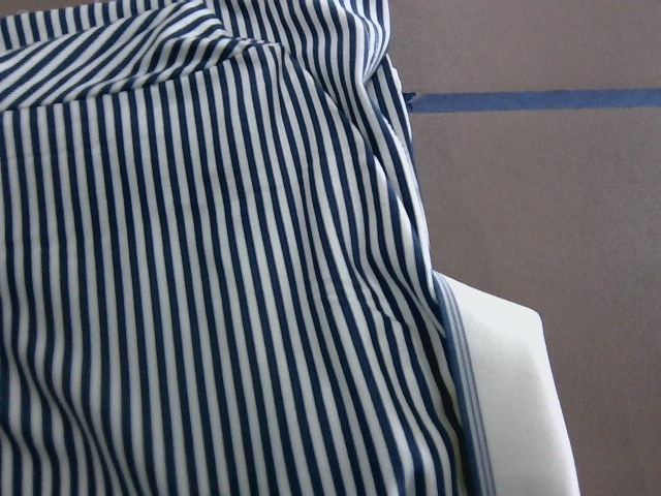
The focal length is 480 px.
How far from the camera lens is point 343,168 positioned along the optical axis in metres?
0.20

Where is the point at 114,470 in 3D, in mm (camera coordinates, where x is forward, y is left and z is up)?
(163, 74, -77)

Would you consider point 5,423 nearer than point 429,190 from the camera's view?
Yes

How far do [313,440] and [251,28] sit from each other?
177 mm

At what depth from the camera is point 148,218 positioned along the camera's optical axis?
195 mm

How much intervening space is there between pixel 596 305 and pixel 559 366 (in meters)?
0.03

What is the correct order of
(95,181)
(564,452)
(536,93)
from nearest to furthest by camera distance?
(564,452) < (95,181) < (536,93)

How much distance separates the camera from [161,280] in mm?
186

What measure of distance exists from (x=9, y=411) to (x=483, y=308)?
17.3 centimetres

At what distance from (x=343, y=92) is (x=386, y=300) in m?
0.09

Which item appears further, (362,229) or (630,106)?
(630,106)

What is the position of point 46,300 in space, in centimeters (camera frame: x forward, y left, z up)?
(18.1, 10.8, -2.0)

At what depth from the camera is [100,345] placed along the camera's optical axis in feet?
0.58

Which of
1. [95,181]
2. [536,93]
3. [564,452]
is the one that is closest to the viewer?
[564,452]

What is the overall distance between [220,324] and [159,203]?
0.192ft

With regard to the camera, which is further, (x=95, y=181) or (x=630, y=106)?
(x=630, y=106)

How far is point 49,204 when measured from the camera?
0.19 meters

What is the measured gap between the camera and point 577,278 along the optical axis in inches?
7.89

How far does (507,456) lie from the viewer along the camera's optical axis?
0.512 ft

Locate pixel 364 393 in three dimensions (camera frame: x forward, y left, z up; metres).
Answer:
(0.168, -0.011, -0.051)

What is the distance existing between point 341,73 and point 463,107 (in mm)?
60

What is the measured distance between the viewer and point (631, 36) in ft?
0.79

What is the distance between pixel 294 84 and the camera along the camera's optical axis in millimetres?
207
